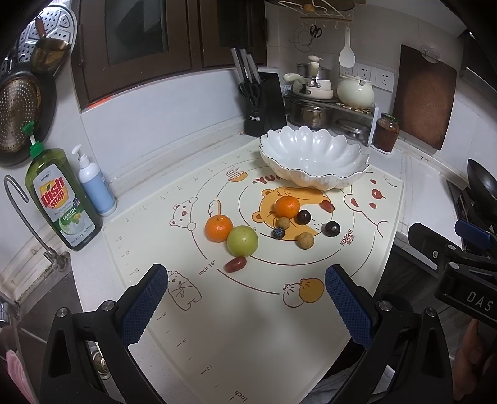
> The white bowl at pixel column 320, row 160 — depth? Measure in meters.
0.506 m.
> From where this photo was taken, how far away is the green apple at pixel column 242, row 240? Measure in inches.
11.0 in.
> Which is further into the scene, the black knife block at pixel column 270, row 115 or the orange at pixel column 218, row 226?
The black knife block.
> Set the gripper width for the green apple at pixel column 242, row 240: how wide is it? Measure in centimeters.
4.7 cm.
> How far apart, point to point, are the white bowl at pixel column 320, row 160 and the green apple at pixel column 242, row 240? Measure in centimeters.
36.6 cm.
